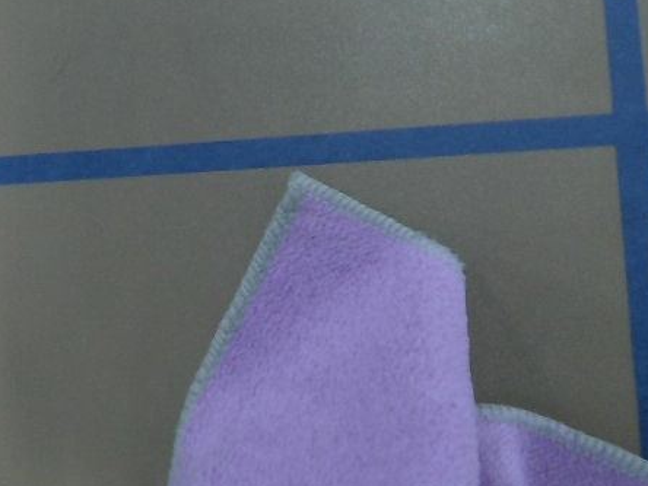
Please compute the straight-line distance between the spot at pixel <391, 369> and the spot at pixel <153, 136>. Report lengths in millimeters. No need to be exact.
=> 112
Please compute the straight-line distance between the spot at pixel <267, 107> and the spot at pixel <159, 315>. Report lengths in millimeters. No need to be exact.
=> 78
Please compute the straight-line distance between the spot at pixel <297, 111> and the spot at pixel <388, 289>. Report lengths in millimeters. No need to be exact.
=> 70
